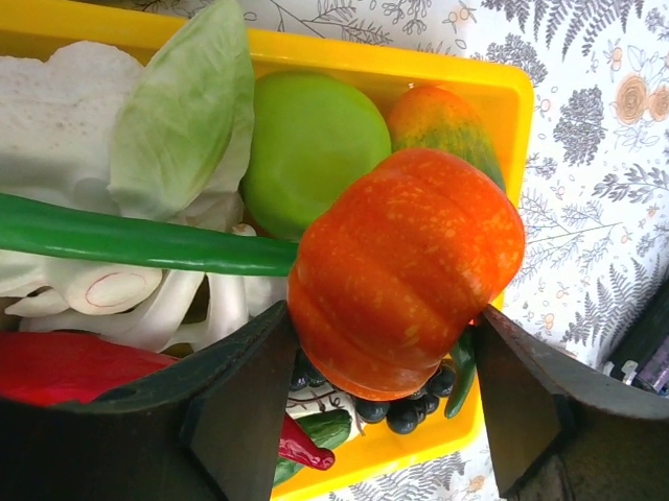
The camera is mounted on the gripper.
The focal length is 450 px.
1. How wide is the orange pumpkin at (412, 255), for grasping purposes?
Just about 0.051 metres.
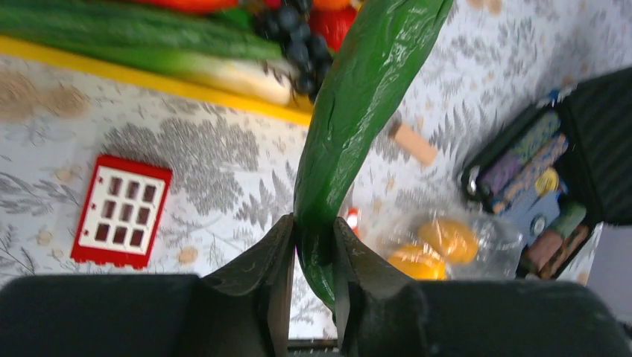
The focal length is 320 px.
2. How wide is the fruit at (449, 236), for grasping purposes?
Just about 0.079 metres.
